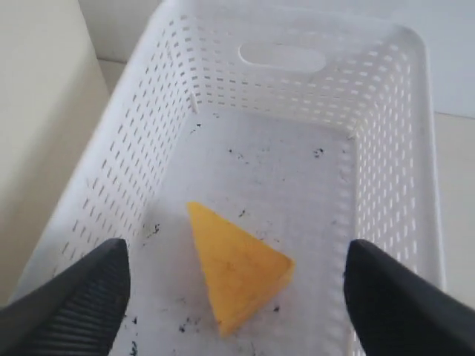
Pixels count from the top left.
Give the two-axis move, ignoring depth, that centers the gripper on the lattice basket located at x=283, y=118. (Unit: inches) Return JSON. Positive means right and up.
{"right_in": 1.4, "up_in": 0.4}
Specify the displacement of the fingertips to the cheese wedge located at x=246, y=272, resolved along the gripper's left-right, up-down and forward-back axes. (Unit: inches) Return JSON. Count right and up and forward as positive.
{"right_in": 0.2, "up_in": -1.6, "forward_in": 2.0}
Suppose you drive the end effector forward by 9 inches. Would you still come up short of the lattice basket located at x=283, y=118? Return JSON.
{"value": false}
